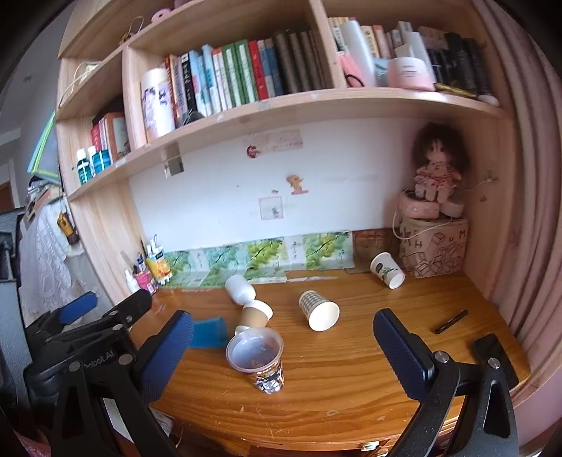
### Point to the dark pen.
x=451, y=322

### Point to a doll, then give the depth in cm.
x=436, y=169, 43.5 cm

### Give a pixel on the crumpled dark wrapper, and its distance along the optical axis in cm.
Not in the image.

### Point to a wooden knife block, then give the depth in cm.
Wooden knife block not found.

